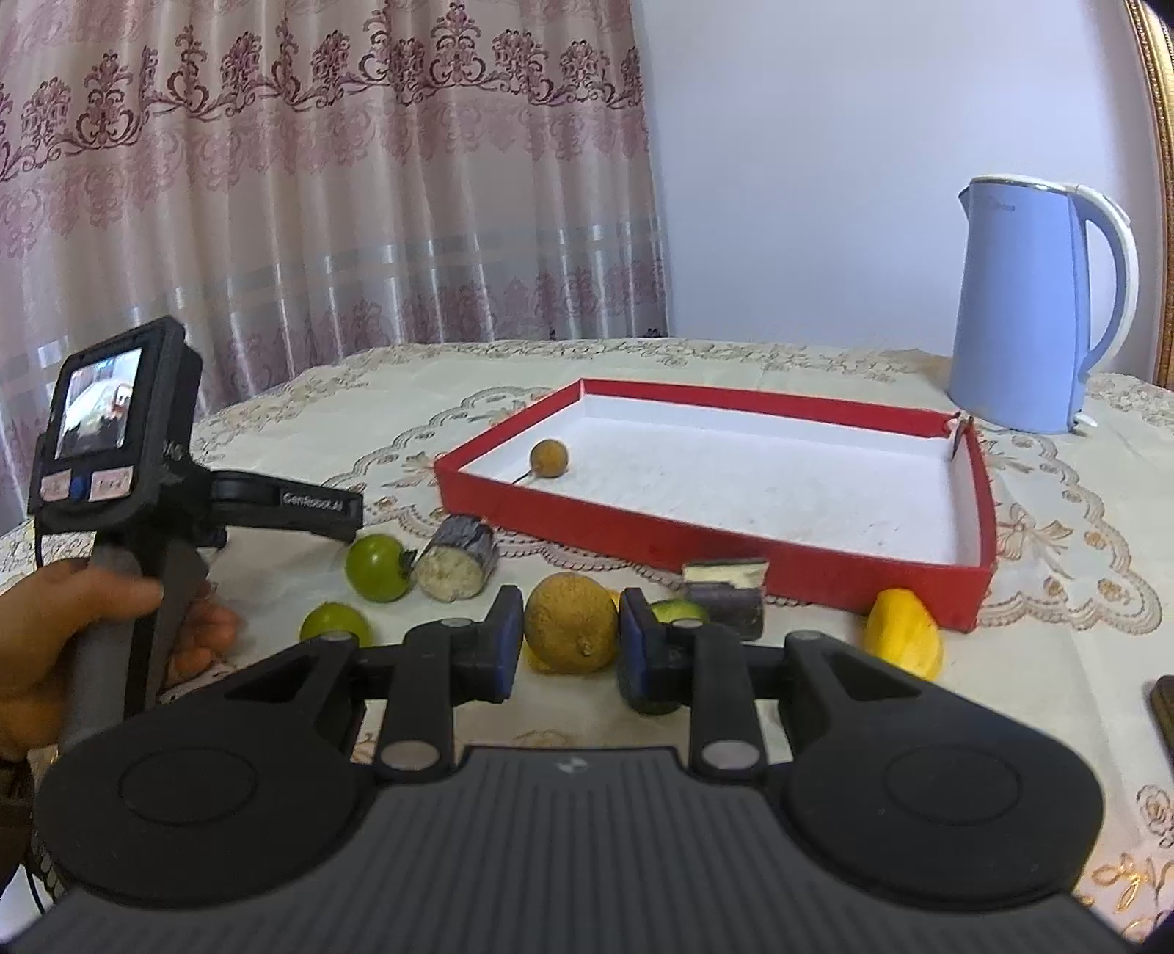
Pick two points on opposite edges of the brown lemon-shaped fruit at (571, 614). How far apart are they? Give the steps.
Actual span ≈ 2.6 cm
Edges: (570, 675), (572, 572)
Apparent span = √((572 − 570)² + (675 − 572)²) = 103 px
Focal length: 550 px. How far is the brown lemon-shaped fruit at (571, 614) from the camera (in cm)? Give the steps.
Distance = focal length × actual span ÷ apparent span = 550 × 2.6 ÷ 103 = 13.9 cm
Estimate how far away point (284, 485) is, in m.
0.229
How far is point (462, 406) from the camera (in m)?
0.545
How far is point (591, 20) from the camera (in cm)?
105.6
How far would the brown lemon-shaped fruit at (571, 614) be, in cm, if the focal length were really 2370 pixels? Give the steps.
Distance = focal length × actual span ÷ apparent span = 2370 × 2.6 ÷ 103 = 59.8 cm
